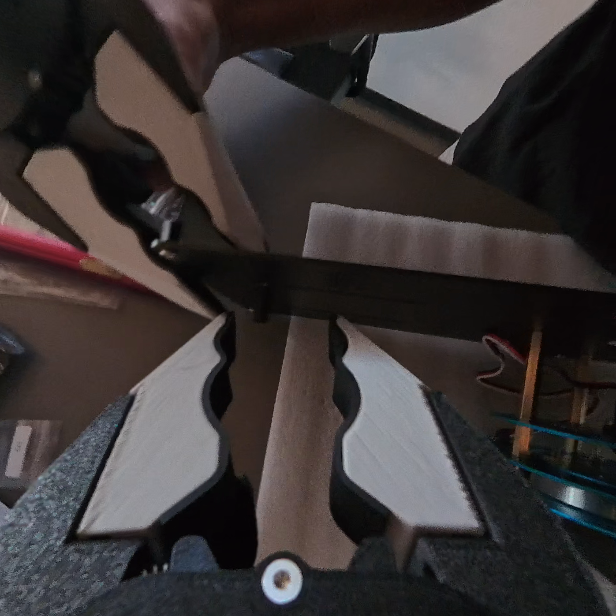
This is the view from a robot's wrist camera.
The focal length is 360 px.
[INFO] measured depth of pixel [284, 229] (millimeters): 269
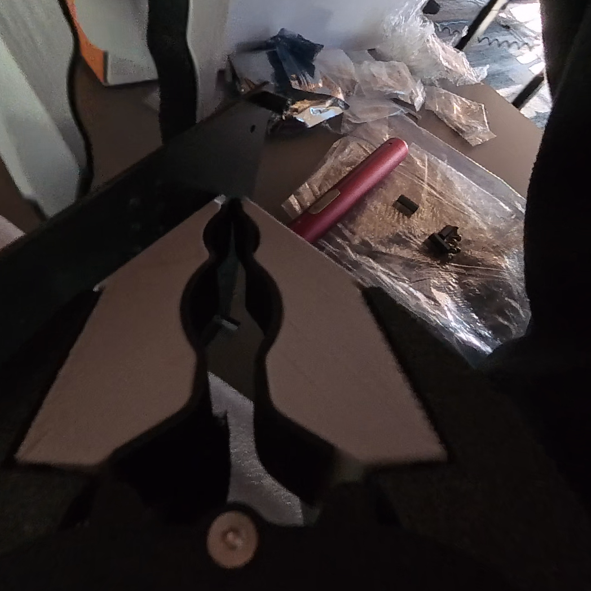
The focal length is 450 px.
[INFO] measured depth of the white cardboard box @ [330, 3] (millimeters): 348
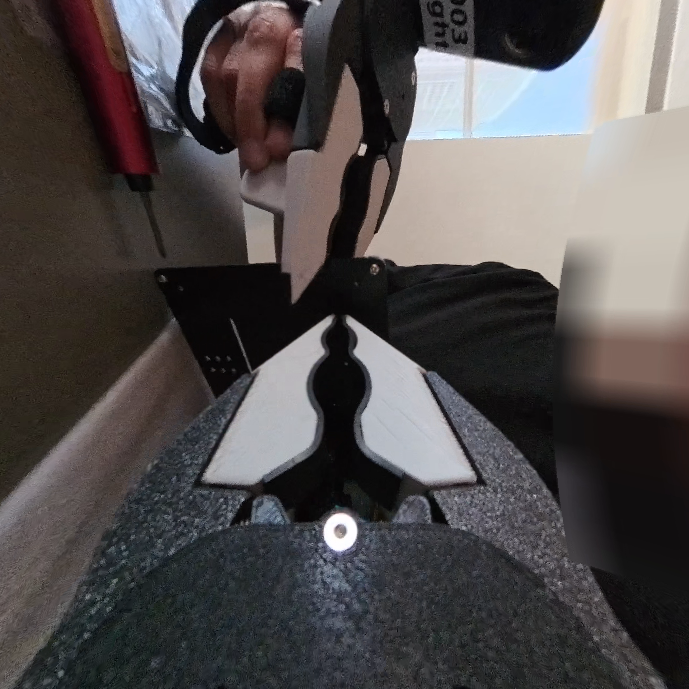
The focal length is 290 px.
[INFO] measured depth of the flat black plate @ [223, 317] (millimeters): 172
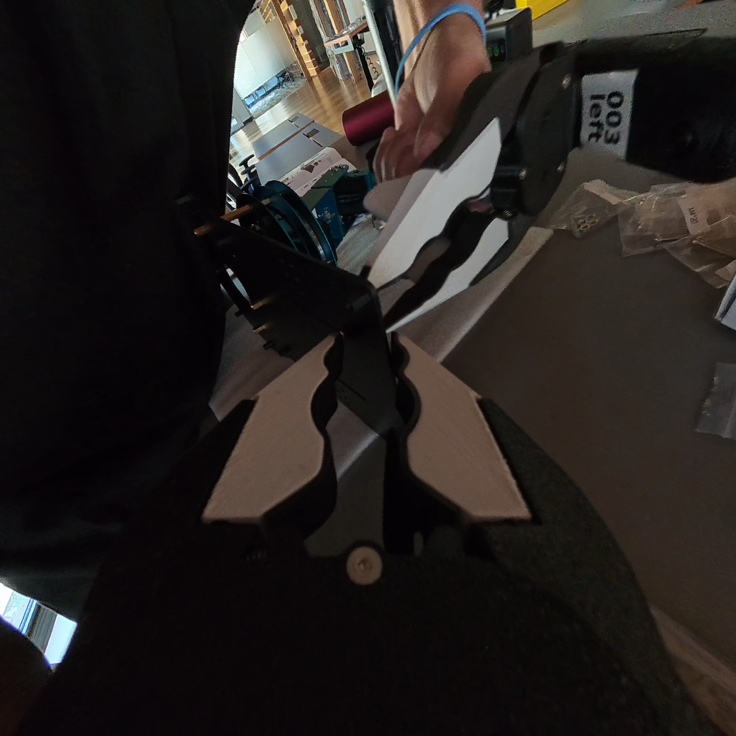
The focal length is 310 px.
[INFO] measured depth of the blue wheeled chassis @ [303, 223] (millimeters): 242
